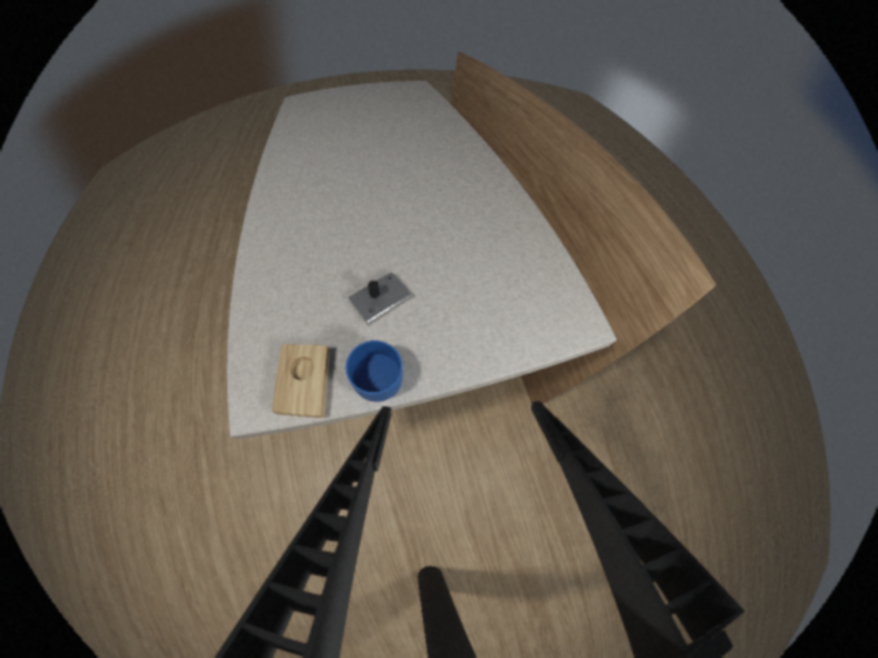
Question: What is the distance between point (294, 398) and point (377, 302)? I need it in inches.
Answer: 7.2 inches

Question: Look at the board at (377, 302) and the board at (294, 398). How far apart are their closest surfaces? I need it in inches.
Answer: 2.6 inches

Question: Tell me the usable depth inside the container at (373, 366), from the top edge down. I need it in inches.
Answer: 1.6 inches

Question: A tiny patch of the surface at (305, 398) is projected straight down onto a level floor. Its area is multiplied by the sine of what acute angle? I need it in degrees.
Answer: 90 degrees

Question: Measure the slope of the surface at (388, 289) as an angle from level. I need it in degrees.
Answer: 0 degrees

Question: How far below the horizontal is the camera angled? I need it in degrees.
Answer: 62 degrees

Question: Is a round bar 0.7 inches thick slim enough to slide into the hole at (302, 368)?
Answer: yep

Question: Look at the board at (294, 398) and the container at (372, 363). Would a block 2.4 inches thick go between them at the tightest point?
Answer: nope

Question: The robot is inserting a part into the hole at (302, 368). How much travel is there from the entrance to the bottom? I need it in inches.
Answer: 0.5 inches

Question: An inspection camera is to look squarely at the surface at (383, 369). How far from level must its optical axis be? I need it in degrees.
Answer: 90 degrees

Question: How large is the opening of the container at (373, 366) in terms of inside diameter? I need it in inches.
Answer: 2.6 inches

